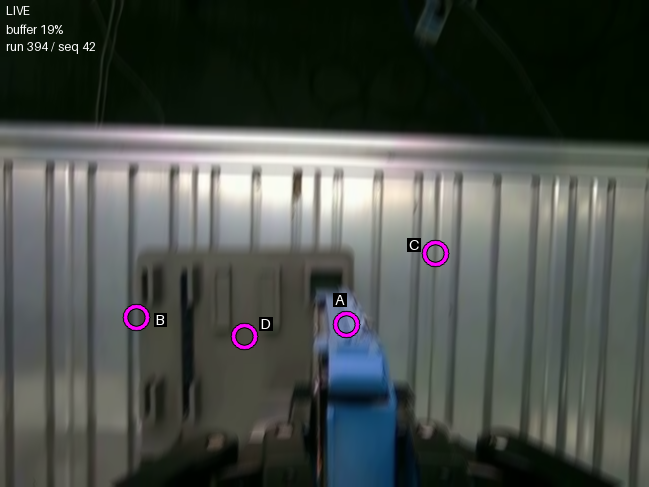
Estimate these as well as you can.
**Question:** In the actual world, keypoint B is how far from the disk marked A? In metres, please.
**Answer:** 0.295 m

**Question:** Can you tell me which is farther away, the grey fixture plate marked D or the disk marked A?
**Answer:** the grey fixture plate

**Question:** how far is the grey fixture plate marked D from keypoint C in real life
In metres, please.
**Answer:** 0.205 m

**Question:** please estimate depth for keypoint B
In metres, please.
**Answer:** 0.394 m

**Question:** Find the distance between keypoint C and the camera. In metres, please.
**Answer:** 0.405 m

